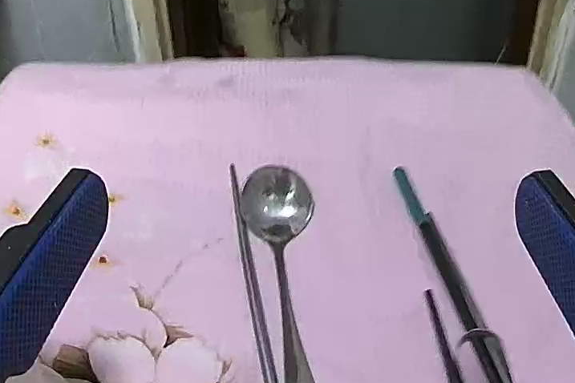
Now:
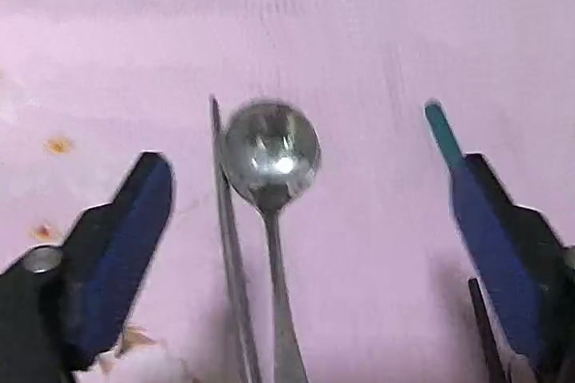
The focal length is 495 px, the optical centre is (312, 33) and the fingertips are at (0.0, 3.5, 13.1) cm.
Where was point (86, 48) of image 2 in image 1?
[125, 123]
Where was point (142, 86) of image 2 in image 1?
[174, 154]
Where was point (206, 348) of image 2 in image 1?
[233, 339]
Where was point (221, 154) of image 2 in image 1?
[240, 204]
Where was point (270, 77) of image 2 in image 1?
[275, 150]
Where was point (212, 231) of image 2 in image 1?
[235, 259]
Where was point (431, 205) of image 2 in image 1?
[398, 243]
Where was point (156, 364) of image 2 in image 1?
[194, 351]
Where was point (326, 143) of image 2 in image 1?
[318, 198]
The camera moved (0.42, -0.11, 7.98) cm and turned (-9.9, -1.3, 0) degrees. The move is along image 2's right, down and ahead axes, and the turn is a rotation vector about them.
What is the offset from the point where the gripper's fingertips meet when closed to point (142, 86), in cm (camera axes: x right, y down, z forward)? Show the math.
Match in image 1: (174, 154)
Lens distortion: small
Without the rotation = (174, 154) rotated by (9.9, 1.3, 0) degrees = (190, 66)
Parallax in x = 190 - 142 = 48 px
Pixels from centre = 190 - 312 = -122 px
Depth = (focal length * move right - pixels from centre * move ahead) / parallax = (495 * 0.42 - (-122) * 7.98) / 48 = (207.9 - (-973.56)) / 48 = 1181.46 / 48 = 24.6 cm
Right of the camera ~ -8.9 cm
Down from the camera ~ 2.7 cm
From the fingertips = (right, down, depth) - fingertips = (-8.9, 2.7, 24.6) - (0.0, 3.5, 13.1) = (-8.9, -0.8, 11.5) cm
Between the fingers? no
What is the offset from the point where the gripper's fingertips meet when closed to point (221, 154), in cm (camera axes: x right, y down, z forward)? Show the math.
Match in image 1: (240, 204)
Lens distortion: too large to triangulate
Depth by eye ~ 20.4 cm
Right of the camera ~ -3.9 cm
Down from the camera ~ 5.1 cm
From the fingertips = (right, down, depth) - fingertips = (-3.9, 5.1, 20.4) - (0.0, 3.5, 13.1) = (-3.9, 1.6, 7.3) cm
Between the fingers? no
